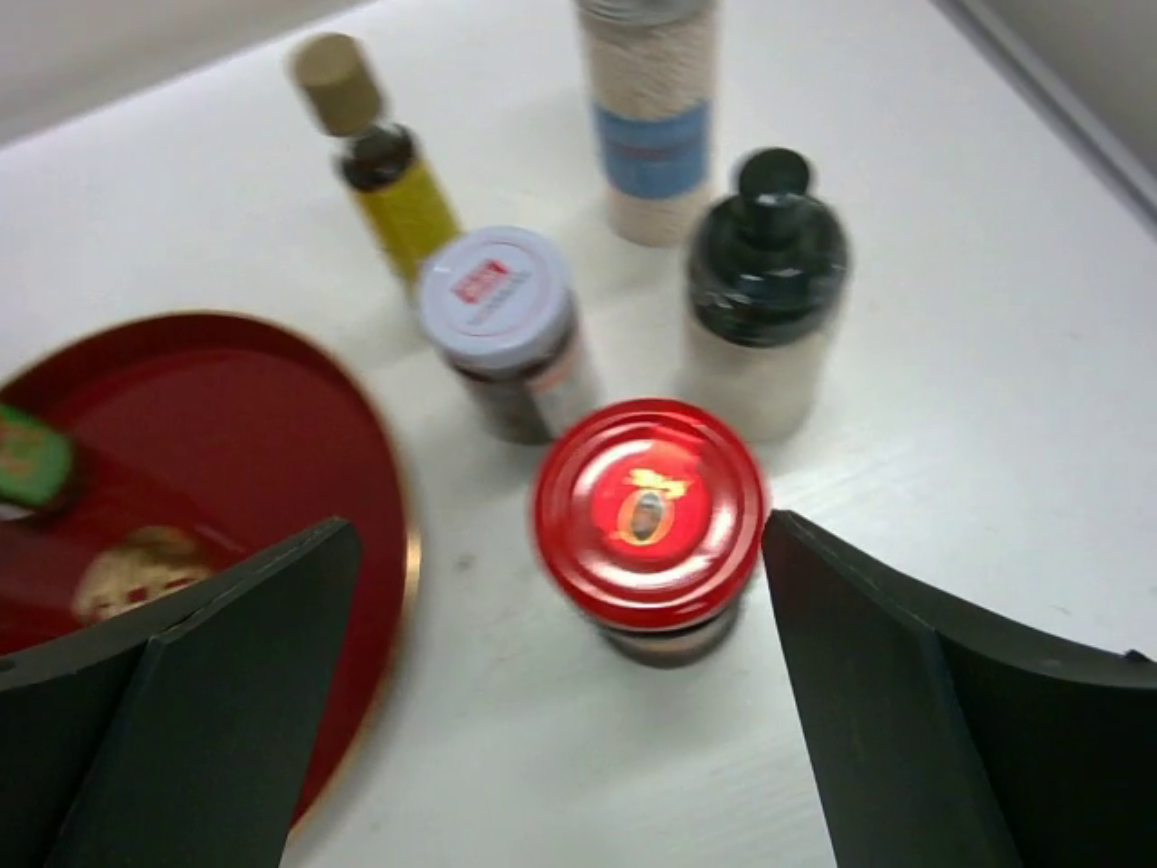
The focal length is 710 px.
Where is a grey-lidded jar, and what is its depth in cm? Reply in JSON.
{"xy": [653, 49], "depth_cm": 27.8}
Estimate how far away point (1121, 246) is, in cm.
35.2
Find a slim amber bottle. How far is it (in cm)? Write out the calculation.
Location: (384, 167)
Edge pixels: (345, 177), (415, 139)
Apparent size = √((415 − 345)² + (177 − 139)²) = 80 px
True size ≈ 3.4 cm
Distance from the camera = focal length × true size / apparent size = 710 × 3.4 / 80 = 30.2 cm
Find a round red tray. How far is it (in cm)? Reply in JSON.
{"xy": [219, 429], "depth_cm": 38.3}
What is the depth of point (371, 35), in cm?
49.6
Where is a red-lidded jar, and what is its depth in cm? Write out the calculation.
Location: (648, 492)
Edge pixels: (568, 433), (738, 603)
Apparent size = √((738 − 568)² + (603 − 433)²) = 240 px
True size ≈ 6.7 cm
Distance from the camera = focal length × true size / apparent size = 710 × 6.7 / 240 = 19.8 cm
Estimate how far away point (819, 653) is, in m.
0.12
